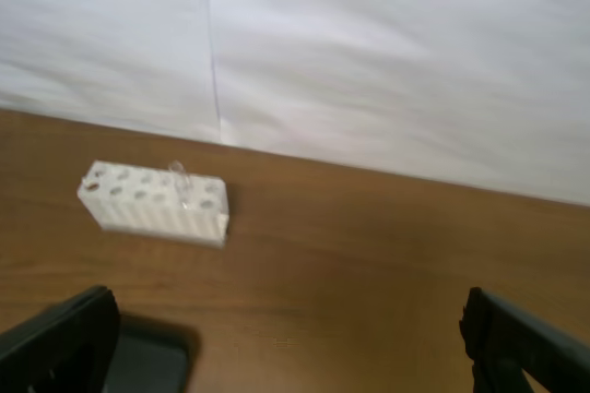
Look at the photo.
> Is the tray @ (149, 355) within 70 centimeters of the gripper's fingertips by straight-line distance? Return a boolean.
True
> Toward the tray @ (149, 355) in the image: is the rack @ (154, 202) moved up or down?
Down
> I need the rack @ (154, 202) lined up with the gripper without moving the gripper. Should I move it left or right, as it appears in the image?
Right
